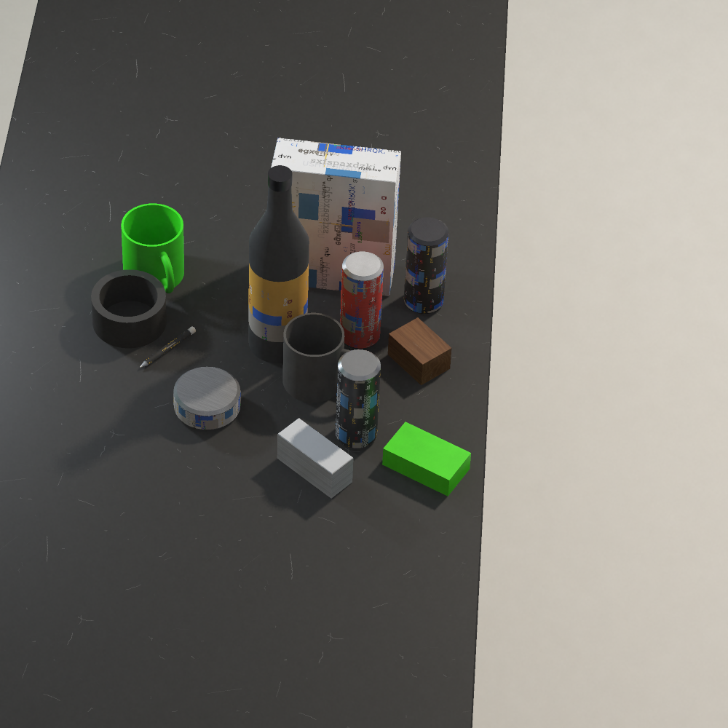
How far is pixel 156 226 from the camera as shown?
3.773 m

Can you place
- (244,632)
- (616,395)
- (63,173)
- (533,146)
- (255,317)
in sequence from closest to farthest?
(244,632) < (255,317) < (63,173) < (616,395) < (533,146)

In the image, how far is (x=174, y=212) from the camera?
373.8 cm

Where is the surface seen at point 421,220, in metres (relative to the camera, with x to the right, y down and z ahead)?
(0.075, -0.186, 3.673)

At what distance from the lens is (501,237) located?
496.6cm

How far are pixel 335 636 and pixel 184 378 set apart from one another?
430 millimetres

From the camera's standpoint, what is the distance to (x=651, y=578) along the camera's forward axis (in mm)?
4449

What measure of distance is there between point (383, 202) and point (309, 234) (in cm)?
11.9

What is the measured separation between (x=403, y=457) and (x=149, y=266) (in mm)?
454

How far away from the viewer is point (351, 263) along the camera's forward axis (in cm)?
361.5

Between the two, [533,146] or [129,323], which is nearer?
[129,323]

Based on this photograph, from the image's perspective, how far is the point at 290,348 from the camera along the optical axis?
11.733ft

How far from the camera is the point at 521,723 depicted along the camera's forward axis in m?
4.248

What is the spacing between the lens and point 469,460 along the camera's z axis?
3.546 m

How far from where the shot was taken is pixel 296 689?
331.6 cm

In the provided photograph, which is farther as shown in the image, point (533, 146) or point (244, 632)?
point (533, 146)

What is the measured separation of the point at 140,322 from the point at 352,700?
2.066ft

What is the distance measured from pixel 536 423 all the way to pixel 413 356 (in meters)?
1.058

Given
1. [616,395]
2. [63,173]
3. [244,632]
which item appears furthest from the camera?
[616,395]

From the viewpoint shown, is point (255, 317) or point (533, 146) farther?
point (533, 146)

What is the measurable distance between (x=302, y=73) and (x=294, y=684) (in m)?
1.090

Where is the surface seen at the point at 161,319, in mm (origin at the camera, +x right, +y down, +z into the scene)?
(-263, -58, 3686)

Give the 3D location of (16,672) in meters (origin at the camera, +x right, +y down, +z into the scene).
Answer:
(-0.408, 0.362, 3.321)
